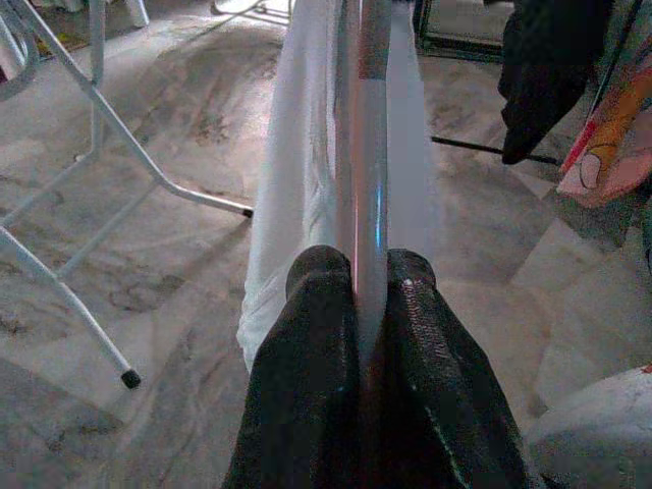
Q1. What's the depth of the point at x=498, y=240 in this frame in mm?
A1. approximately 1069 millimetres

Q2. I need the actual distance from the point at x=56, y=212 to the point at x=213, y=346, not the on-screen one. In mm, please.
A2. approximately 607 millimetres

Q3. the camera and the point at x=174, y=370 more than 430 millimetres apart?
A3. yes

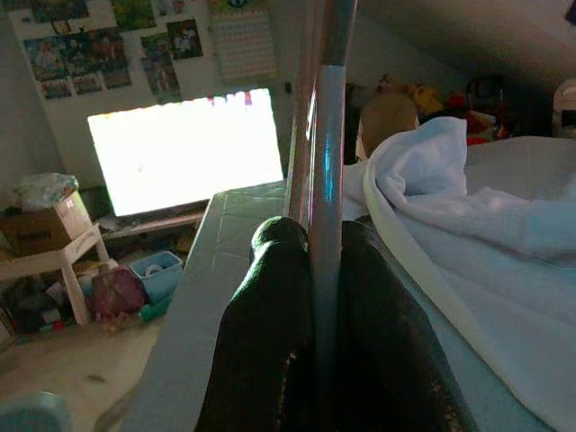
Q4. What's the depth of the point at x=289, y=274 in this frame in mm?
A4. approximately 67 millimetres

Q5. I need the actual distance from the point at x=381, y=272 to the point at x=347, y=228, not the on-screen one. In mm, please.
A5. approximately 16 millimetres

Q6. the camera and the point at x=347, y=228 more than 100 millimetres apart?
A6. no

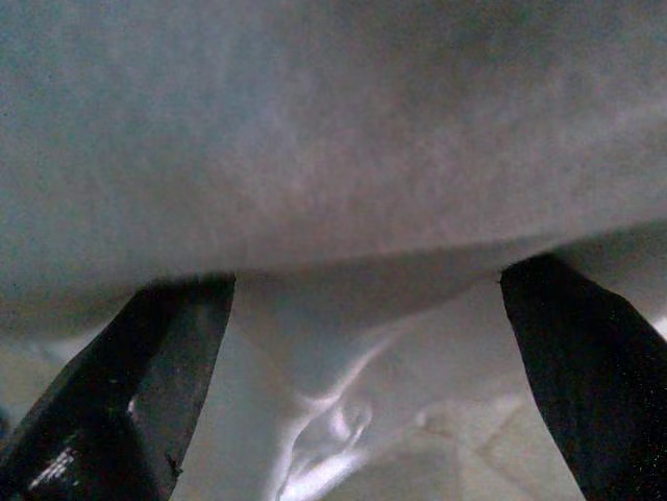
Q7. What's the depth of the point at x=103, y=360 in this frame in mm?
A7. approximately 62 millimetres

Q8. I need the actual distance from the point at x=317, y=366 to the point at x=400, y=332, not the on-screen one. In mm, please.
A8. approximately 23 millimetres

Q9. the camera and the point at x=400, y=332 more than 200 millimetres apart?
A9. no

